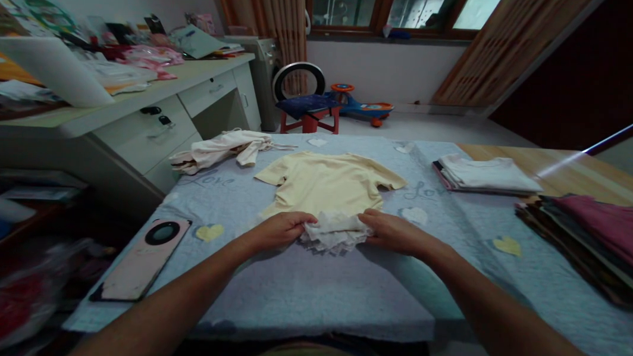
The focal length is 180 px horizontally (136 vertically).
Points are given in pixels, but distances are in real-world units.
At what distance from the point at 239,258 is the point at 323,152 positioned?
46.5 cm

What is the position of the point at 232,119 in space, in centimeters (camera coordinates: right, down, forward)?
(-55.8, -52.0, 116.1)

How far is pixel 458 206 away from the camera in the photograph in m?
0.471

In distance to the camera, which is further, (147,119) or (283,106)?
(283,106)

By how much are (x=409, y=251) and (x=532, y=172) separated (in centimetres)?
64.7

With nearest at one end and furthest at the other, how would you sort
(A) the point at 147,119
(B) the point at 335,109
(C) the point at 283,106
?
(A) the point at 147,119
(C) the point at 283,106
(B) the point at 335,109

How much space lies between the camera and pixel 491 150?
0.685 metres

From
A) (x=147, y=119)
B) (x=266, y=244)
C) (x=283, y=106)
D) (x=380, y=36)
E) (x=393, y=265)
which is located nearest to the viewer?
(x=266, y=244)

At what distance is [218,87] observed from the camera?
2.435 feet

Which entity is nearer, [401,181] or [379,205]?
[379,205]

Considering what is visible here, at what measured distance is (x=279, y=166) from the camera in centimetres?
56.0

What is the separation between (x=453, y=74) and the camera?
174.6 centimetres

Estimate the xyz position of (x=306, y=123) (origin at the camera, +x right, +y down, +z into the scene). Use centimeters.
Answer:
(-6.5, -45.2, 110.4)

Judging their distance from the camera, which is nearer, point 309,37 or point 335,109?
point 335,109

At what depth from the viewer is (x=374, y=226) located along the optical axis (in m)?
0.337

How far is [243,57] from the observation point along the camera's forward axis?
36.35 inches

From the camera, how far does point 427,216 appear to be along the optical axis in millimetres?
469

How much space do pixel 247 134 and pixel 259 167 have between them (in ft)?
0.536

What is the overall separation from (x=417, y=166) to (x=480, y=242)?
0.305 meters

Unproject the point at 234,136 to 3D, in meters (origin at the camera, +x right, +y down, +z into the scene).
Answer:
(-0.259, -0.176, 0.561)

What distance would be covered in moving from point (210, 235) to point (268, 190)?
17.7cm

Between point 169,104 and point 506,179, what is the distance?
3.118ft

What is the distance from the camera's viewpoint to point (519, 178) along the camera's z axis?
1.620 ft
